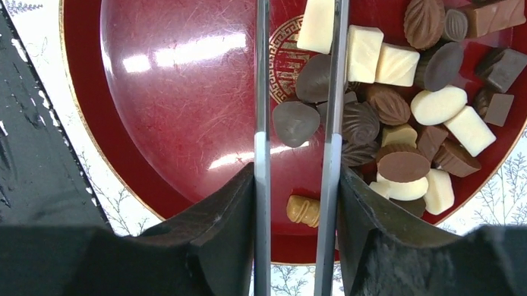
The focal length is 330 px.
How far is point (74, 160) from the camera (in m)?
0.24
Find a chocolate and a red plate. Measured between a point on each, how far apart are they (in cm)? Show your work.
Chocolate: pixel (426, 8), depth ~ 19.6 cm
Red plate: pixel (173, 19), depth ~ 21.0 cm
Difference across the image ~ 15.7 cm
Depth difference = 21.0 - 19.6 = 1.4 cm
Distance = sqrt(difference across the image**2 + depth difference**2) = sqrt(15.7**2 + 1.4**2) = 15.8 cm
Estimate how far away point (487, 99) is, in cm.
22.7
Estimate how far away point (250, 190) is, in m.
0.11
